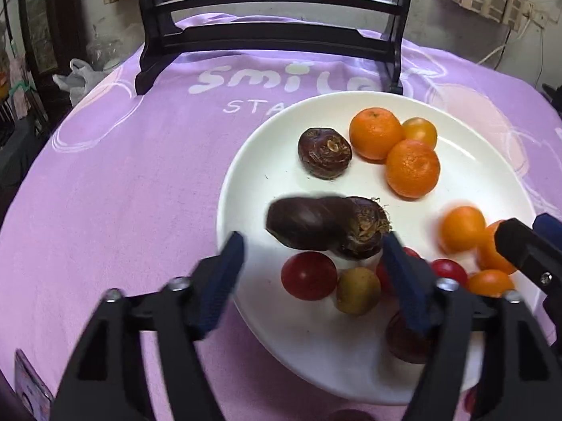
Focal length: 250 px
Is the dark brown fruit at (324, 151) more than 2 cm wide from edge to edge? yes
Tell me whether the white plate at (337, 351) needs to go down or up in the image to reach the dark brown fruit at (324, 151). up
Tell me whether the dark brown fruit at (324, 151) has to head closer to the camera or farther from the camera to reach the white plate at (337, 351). closer
